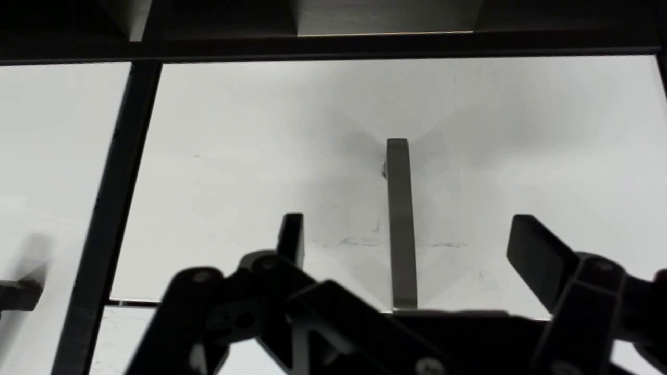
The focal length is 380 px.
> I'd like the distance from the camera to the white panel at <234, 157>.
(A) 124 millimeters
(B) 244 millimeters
(B) 244 millimeters
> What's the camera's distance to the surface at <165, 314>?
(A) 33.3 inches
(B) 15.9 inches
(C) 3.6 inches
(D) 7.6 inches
(C) 3.6 inches
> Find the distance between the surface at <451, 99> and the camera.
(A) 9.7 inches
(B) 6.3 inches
(A) 9.7 inches
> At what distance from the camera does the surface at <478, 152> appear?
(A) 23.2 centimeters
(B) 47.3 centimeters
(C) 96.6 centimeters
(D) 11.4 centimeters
(A) 23.2 centimeters
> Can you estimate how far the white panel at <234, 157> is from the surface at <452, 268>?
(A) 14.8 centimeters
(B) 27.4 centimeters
(A) 14.8 centimeters
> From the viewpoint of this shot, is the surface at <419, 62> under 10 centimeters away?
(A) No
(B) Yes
(A) No
